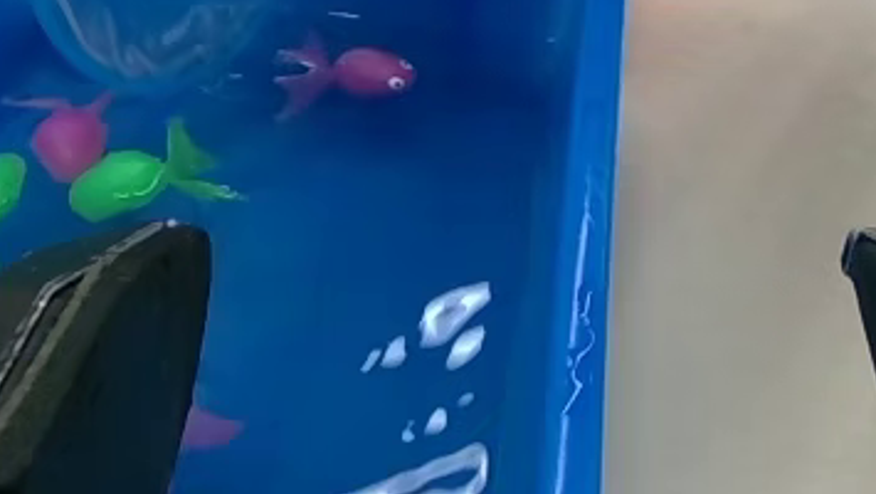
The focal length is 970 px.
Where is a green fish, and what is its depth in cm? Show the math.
Location: (124, 184)
Opposite edges: (76, 179), (210, 158)
Size in pixels = √((210 - 76)² + (179 - 158)²) = 136 px
Actual size ≈ 3.3 cm
Depth = focal length · actual size / size in pixels = 970 · 3.3 / 136 = 23.5 cm
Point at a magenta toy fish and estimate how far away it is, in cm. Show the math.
Location: (366, 72)
Opposite edges: (276, 81), (394, 54)
Size in pixels = √((394 - 276)² + (81 - 54)²) = 121 px
Actual size ≈ 3.4 cm
Depth = focal length · actual size / size in pixels = 970 · 3.4 / 121 = 27.3 cm
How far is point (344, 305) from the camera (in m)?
0.223
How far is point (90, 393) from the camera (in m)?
0.068
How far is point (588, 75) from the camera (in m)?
0.200
